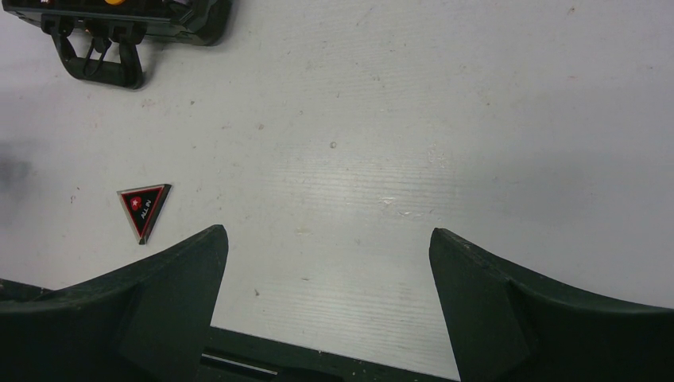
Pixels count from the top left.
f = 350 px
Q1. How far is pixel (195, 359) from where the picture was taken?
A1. 114 millimeters

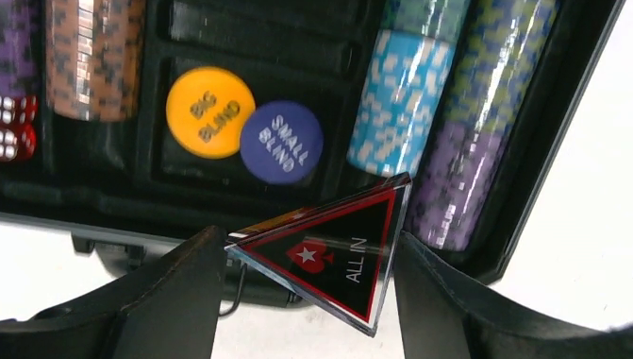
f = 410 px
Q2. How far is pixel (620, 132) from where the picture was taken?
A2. 265 millimeters

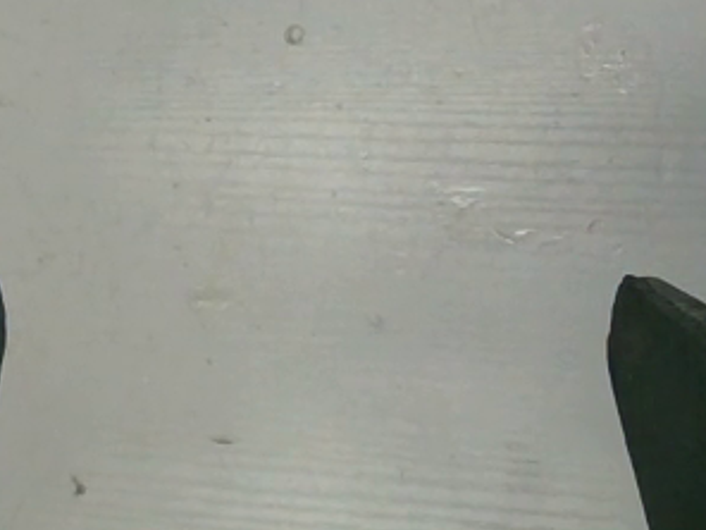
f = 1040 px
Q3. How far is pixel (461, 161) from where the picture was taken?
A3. 286 millimeters

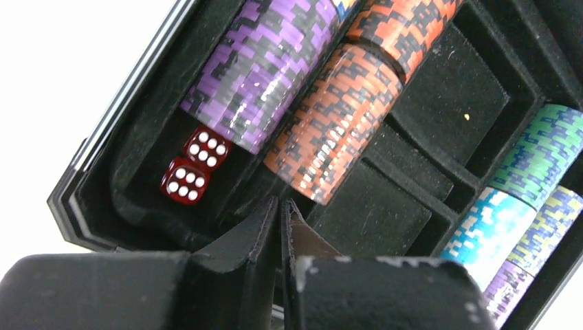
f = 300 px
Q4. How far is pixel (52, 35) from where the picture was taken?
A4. 125 millimeters

